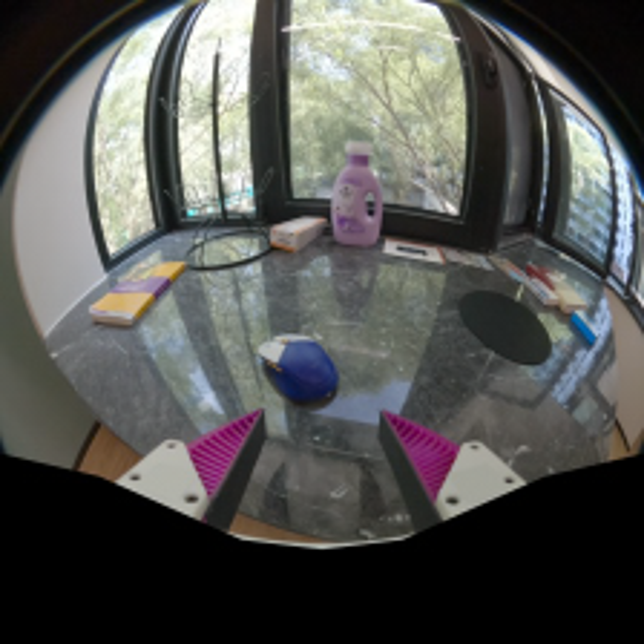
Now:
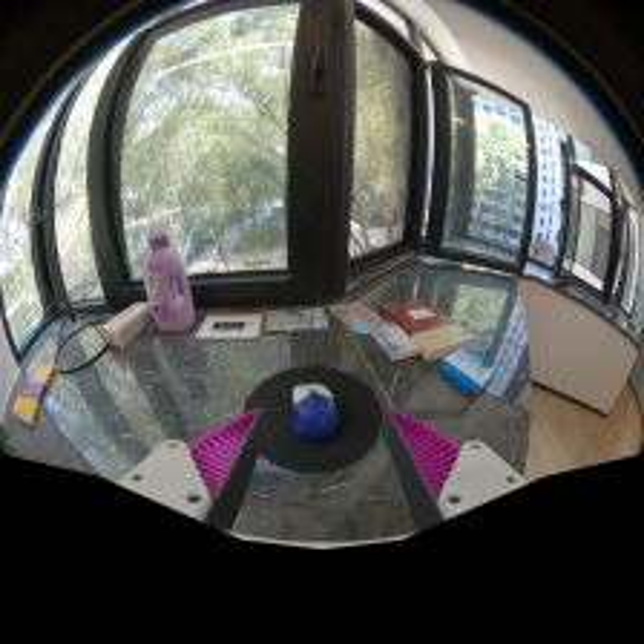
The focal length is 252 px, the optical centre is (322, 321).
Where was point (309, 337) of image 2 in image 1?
[483, 273]
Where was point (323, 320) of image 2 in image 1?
[488, 264]
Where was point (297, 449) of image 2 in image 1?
[509, 345]
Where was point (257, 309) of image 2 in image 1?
[429, 243]
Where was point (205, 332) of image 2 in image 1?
[391, 250]
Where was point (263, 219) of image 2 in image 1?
[442, 169]
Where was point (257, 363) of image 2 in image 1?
[453, 281]
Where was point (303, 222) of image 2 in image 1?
[481, 180]
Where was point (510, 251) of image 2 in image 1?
[599, 255]
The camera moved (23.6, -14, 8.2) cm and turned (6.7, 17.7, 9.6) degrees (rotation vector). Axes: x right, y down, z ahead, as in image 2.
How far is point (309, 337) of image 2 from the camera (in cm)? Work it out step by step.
In image 1: (483, 273)
Lens distortion: too large to triangulate
Estimated depth ~ 56.4 cm
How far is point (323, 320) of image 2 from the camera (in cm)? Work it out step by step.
In image 1: (488, 264)
Lens distortion: too large to triangulate
Estimated depth ~ 63.0 cm
